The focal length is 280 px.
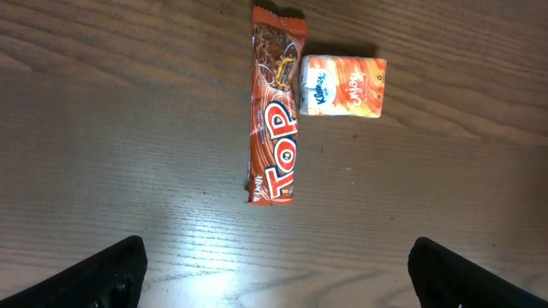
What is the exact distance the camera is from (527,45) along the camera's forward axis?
30.3cm

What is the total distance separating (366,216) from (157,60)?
267 millimetres

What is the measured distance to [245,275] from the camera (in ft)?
1.00

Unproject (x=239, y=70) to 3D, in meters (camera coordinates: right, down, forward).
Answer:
(-0.034, -0.076, 0.252)

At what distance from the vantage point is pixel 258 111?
247 millimetres

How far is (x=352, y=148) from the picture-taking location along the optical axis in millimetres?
292

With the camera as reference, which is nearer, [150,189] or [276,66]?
[276,66]

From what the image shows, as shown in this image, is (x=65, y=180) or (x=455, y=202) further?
(x=455, y=202)

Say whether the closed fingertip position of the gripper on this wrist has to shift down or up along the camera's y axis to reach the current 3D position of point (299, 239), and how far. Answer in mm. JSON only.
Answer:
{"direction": "down", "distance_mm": 60}

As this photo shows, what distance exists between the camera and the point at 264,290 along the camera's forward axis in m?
0.32

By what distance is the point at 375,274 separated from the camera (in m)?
0.34

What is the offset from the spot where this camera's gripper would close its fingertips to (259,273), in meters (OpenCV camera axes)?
(-0.018, 0.098, 0.213)

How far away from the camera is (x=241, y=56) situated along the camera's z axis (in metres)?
0.25

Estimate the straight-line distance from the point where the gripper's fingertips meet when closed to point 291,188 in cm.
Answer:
17.4

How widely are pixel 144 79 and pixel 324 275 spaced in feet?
0.93

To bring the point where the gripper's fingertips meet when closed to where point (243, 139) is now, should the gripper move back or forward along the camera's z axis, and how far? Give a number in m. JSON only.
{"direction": "forward", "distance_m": 0.173}

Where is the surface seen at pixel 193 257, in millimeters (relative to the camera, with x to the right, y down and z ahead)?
(-87, 107, 288)

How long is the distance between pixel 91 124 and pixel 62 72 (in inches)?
1.81

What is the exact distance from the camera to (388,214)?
12.68 inches

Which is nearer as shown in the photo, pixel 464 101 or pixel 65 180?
pixel 65 180

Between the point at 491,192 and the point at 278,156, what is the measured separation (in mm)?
286

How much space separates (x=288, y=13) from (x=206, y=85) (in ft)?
0.32

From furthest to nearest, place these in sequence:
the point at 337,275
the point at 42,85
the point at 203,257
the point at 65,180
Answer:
the point at 337,275 → the point at 203,257 → the point at 65,180 → the point at 42,85

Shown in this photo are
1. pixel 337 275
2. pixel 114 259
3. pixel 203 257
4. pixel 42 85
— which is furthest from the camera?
pixel 337 275

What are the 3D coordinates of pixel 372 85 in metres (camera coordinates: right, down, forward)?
(0.084, -0.062, 0.244)

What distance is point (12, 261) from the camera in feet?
0.83

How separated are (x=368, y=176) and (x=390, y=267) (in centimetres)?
12.8
